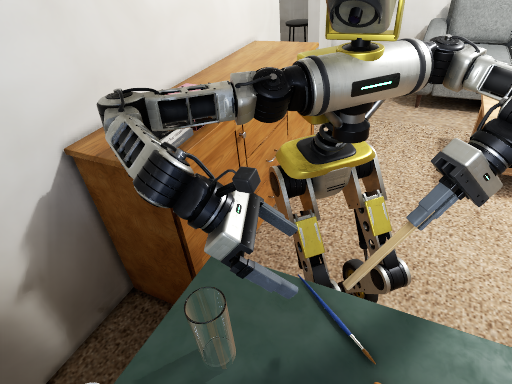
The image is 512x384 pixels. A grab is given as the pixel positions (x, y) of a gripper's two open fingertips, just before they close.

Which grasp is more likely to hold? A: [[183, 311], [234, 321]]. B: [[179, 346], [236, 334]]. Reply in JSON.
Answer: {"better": "A", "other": "slips"}

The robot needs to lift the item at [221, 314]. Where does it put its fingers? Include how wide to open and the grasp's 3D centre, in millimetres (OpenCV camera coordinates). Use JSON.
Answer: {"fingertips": [[181, 325], [234, 306]], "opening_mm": 86, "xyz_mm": [-74, 194, 523]}

